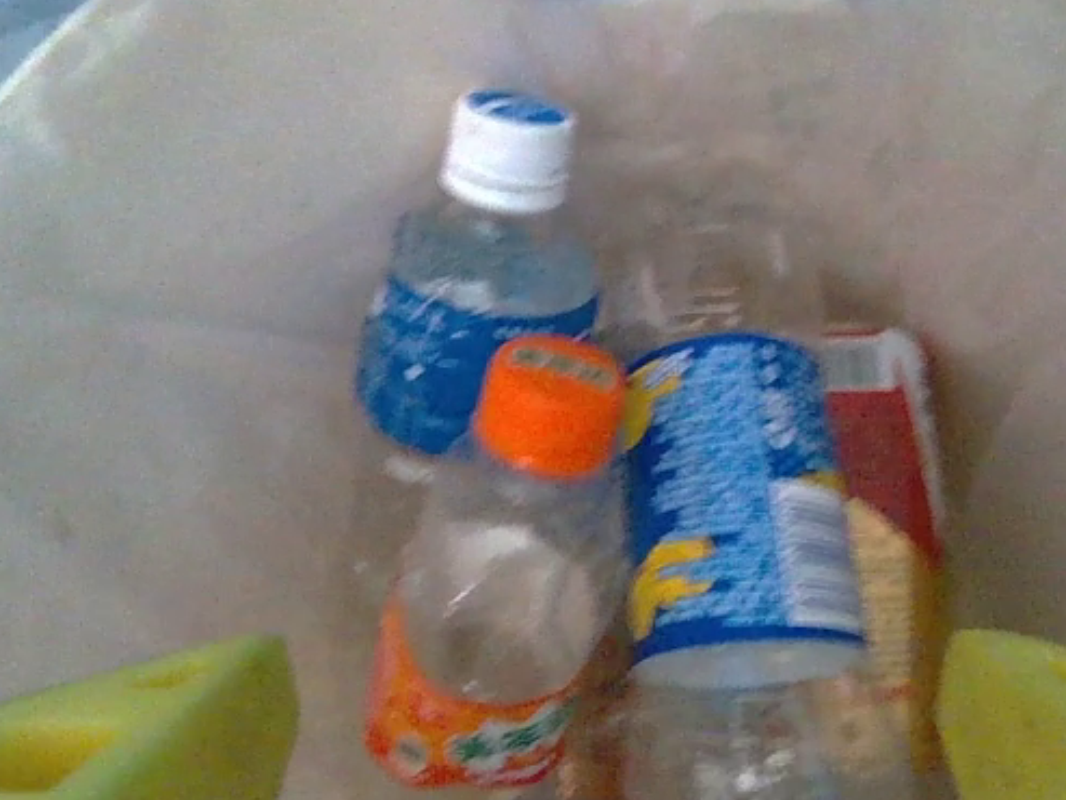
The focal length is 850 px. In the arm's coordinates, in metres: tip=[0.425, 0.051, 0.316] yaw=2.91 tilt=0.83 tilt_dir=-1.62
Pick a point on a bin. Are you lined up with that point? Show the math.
Bin: at (102, 372)
Going straight down, the gripper lands at: (701, 673)
Offset right in the image ≈ -0.121 m
Offset up in the image ≈ 0.061 m
Image right, in the arm's axes = (cos(yaw), sin(yaw)) = (cos(2.91), sin(2.91)) = (-0.973, 0.230)
Image up, in the arm's axes = (-sin(yaw), cos(yaw)) = (-0.230, -0.973)
Move = offset right × image right + offset up × image up = -0.121 × (-0.973, 0.230) + 0.061 × (-0.230, -0.973) = (0.104, -0.087) m
Target = tip + move = (0.425, 0.051) + (0.104, -0.087) = (0.529, -0.036) m
Distance to move = √(0.104² + (-0.087)²) = 0.136 m
Lined up (within 0.02 m)? 0.136 ≥ 0.02, so no
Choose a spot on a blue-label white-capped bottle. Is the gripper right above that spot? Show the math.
Blue-label white-capped bottle: at (481, 295)
Going straight down, the gripper lands at: (701, 673)
Offset right in the image ≈ -0.048 m
Offset up in the image ≈ 0.086 m
Image right, in the arm's axes = (cos(yaw), sin(yaw)) = (cos(2.91), sin(2.91)) = (-0.973, 0.230)
Image up, in the arm's axes = (-sin(yaw), cos(yaw)) = (-0.230, -0.973)
Move = offset right × image right + offset up × image up = -0.048 × (-0.973, 0.230) + 0.086 × (-0.230, -0.973) = (0.027, -0.095) m
Target = tip + move = (0.425, 0.051) + (0.027, -0.095) = (0.452, -0.044) m
Distance to move = √(0.027² + (-0.095)²) = 0.099 m
Lined up (within 0.02 m)? 0.099 ≥ 0.02, so no
